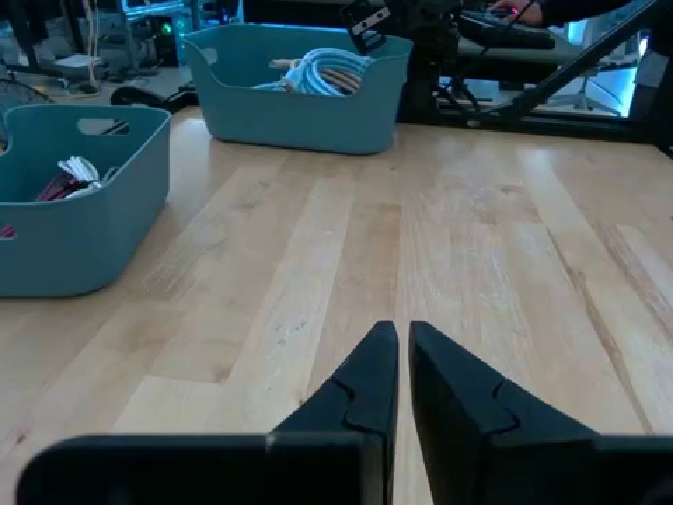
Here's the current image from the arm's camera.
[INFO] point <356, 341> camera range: 28.7 cm
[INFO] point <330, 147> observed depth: 55.9 cm
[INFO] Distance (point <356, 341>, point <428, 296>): 7.0 cm
